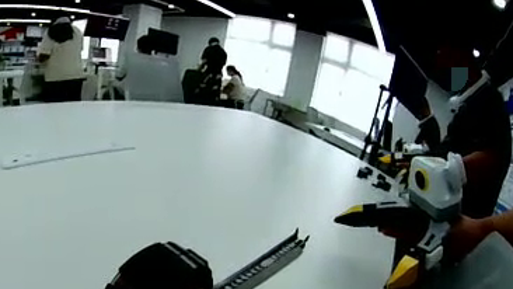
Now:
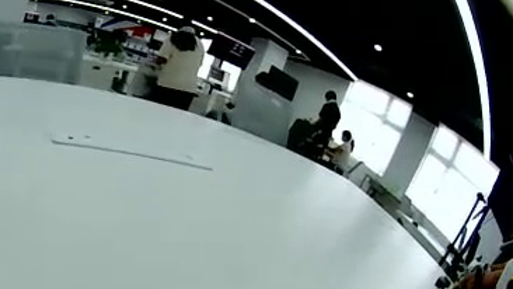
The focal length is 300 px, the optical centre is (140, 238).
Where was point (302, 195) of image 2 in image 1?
[216, 141]
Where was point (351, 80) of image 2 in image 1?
[229, 18]
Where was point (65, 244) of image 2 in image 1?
[66, 239]
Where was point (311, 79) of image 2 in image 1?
[190, 28]
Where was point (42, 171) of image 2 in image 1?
[13, 195]
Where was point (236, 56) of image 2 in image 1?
[112, 31]
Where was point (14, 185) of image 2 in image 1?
[1, 213]
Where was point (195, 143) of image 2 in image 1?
[110, 129]
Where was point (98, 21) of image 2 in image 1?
out of view
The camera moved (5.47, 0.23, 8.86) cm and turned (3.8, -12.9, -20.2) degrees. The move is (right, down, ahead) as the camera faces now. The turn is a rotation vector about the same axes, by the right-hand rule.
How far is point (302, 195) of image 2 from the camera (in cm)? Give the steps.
In image 1: (216, 141)
Lens distortion: too large to triangulate
Depth by eye ≈ 62.6 cm
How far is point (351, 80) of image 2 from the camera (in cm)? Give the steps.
In image 1: (229, 18)
Lens distortion: too large to triangulate
Depth by eye ≈ 453.4 cm
